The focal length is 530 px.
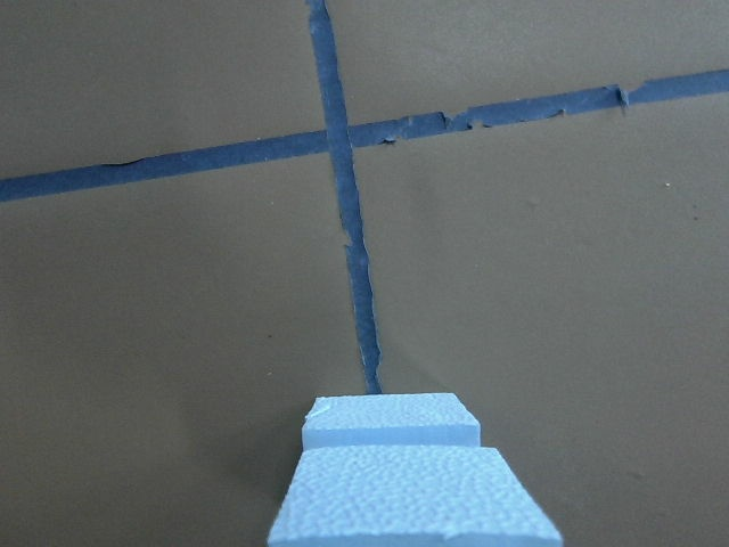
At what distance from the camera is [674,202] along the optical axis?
23.3 centimetres

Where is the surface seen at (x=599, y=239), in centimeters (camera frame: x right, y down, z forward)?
(10.3, -1.6, 23.3)

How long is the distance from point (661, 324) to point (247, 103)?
206 millimetres

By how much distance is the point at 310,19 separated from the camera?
0.775ft

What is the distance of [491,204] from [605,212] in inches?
1.98

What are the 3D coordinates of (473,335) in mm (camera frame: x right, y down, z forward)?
(47, 26, 232)

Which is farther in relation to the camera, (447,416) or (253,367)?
(253,367)

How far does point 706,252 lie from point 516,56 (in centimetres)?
12.0

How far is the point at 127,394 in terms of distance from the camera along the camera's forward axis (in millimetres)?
232

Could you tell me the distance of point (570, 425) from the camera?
23.0cm

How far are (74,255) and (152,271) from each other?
0.115 ft

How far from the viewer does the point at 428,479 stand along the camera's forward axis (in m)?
0.135

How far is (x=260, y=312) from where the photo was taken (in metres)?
0.233

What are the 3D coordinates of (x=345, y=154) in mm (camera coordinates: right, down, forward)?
(-9, -54, 234)

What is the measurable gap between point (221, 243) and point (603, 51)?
19.0 centimetres

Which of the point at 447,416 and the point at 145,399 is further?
the point at 145,399

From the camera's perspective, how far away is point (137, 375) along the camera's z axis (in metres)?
0.232

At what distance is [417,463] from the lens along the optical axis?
5.71 inches

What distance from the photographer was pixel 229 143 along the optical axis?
0.771ft

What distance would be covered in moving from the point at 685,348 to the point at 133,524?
25.3cm

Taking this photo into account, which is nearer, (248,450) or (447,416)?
(447,416)
